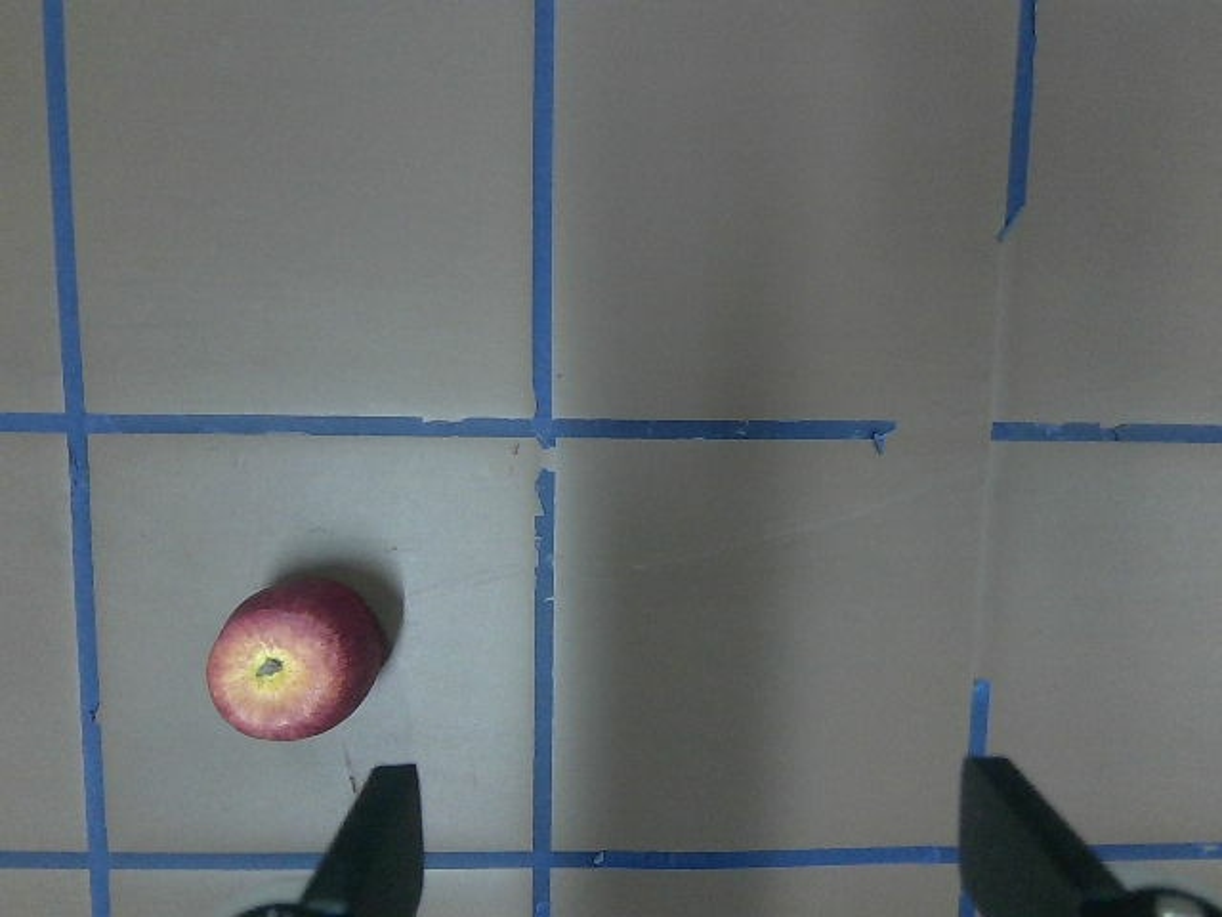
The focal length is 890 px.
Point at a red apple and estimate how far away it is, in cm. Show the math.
Pixel: (298, 654)
Opposite edges: (240, 605), (348, 713)
Span in the image = √((348 - 240)² + (713 - 605)²) = 153 px
True span ≈ 7.3 cm
Depth = focal length · true span / span in the image = 890 · 7.3 / 153 = 42.5 cm
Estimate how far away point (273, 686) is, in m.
0.41
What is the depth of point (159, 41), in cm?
43.0
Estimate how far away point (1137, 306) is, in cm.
46.3
